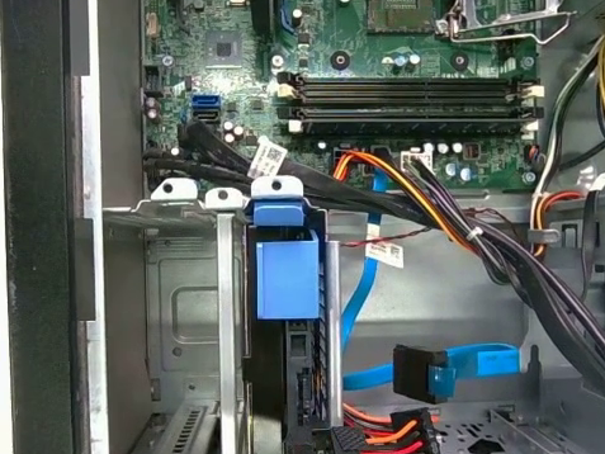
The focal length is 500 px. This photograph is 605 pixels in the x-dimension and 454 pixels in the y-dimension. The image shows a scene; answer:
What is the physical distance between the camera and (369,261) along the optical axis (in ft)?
0.87

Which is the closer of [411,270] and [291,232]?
[291,232]

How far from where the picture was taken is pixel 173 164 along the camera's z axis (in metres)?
0.28

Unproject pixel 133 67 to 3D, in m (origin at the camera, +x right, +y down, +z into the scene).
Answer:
(-0.096, -0.090, 0.287)

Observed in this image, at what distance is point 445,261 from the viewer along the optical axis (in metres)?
0.34

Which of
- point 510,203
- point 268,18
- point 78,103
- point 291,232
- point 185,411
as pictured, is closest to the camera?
point 78,103

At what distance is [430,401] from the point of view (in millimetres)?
200

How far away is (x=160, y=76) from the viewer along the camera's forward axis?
1.012ft

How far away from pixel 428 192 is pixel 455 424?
15.7cm

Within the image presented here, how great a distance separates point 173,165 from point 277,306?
14.2cm

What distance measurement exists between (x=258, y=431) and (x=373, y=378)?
2.70 inches

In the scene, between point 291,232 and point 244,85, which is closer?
point 291,232

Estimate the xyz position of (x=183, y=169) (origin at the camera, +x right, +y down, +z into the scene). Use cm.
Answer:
(-6.5, -3.1, 27.5)

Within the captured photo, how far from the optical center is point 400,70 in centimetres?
32.0

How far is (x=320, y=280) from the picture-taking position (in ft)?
0.61

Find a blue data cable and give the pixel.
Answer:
(458,370)

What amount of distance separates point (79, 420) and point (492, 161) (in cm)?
27.6

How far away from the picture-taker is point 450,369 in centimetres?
20.4
